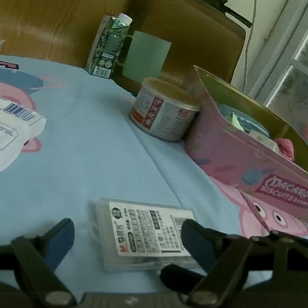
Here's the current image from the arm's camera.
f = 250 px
Q1. Give me the range from the camera to the blue cartoon tablecloth @ x=76, y=170. Give it in inches.
A1. 7.9 in

Q2. Which is nearest the camera out of the round can @ x=163, y=111 and the carton @ x=110, y=44?
A2. The round can

Q3. how far away is the open pink biscuit tin @ x=257, y=164 from the camera in this shot
Give it in inches.
A3. 11.3 in

